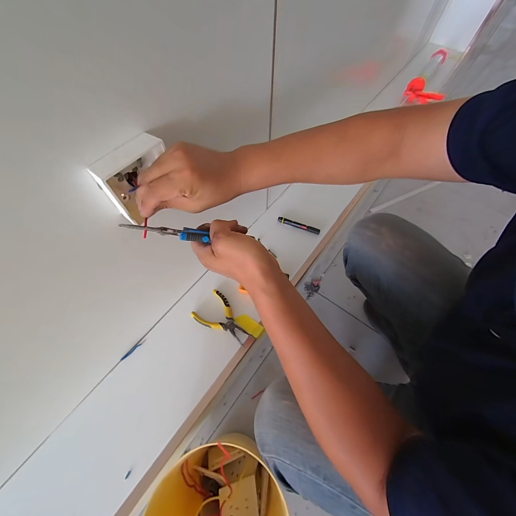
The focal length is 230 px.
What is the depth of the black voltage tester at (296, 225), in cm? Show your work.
Edges: (277, 218), (320, 232)
True size across the line of sight ≈ 13.8 cm
Size in pixels = √((320 − 277)² + (232 − 218)²) = 45 px
Distance = focal length × true size ÷ size in pixels = 230 × 13.8 ÷ 45 = 70.5 cm
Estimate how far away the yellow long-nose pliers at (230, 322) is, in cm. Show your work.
Edges: (213, 290), (263, 332)
True size across the line of sight ≈ 16.3 cm
Size in pixels = √((263 − 213)² + (332 − 290)²) = 65 px
Distance = focal length × true size ÷ size in pixels = 230 × 16.3 ÷ 65 = 57.7 cm
